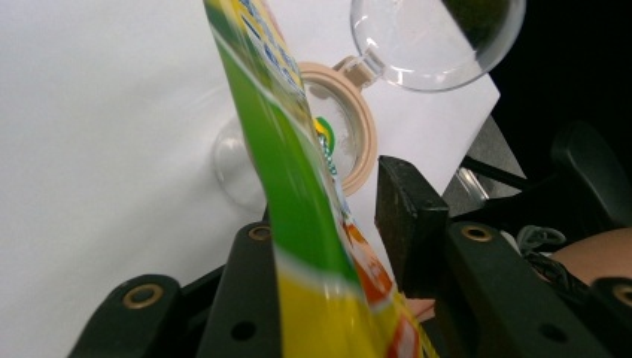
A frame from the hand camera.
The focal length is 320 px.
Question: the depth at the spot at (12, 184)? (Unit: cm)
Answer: About 18.0 cm.

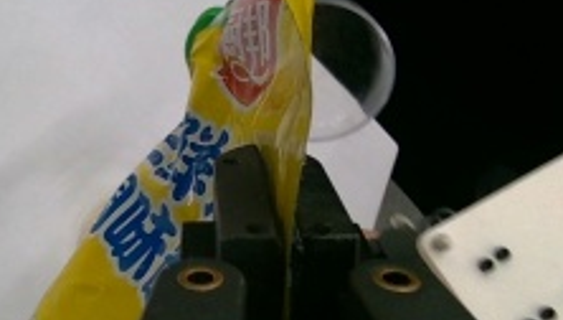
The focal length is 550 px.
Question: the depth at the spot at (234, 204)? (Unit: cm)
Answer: About 9.2 cm.

